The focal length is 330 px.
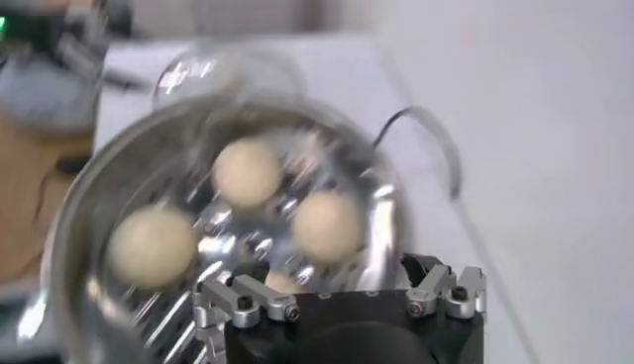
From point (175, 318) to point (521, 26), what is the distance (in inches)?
19.44

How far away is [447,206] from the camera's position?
57.5cm

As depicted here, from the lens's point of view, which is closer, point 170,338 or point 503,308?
point 170,338

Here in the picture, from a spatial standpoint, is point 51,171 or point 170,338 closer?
point 170,338

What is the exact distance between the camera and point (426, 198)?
57.8 cm

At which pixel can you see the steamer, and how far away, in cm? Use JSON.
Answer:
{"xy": [68, 237], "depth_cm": 26.4}

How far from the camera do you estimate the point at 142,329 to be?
28.8 centimetres

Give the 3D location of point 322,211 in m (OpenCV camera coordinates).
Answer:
(0.002, 0.023, 0.325)

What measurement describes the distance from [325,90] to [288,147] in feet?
1.031

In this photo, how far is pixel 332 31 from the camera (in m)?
1.042

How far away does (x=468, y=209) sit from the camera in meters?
0.542

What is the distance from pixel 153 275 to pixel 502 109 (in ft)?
1.503

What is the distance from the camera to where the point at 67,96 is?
53.27 inches

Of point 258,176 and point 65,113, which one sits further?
point 65,113

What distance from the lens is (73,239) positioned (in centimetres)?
26.9

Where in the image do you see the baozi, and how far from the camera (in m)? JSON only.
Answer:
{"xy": [248, 171], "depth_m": 0.344}

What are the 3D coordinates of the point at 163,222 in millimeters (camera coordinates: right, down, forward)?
(-148, 32, 307)

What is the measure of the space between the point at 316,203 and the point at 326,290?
88mm

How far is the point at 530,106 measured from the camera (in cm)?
38.9
